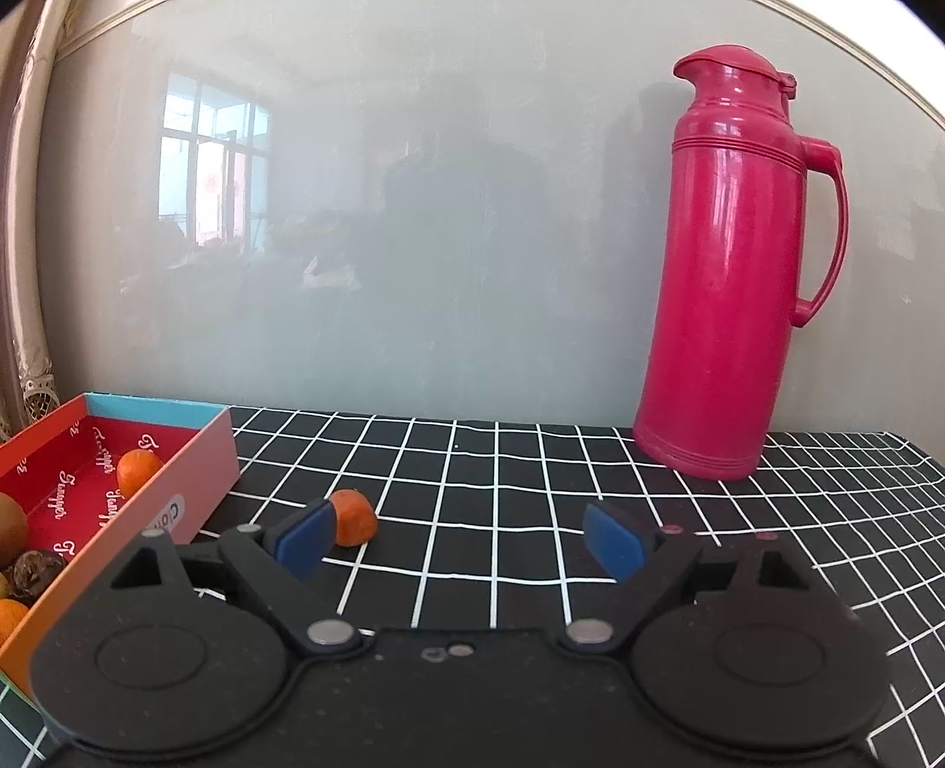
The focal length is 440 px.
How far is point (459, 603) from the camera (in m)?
0.21
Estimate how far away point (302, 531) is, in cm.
10.2
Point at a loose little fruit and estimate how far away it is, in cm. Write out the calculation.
Pixel: (352, 526)
Edges: (351, 489), (357, 546)
Span in the image = sqrt((357 - 351)^2 + (546 - 489)^2) = 57 px
Actual span: about 3.4 cm
Distance from the camera = focal length * actual span / span in the image = 440 * 3.4 / 57 = 26.2 cm
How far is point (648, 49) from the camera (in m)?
0.31
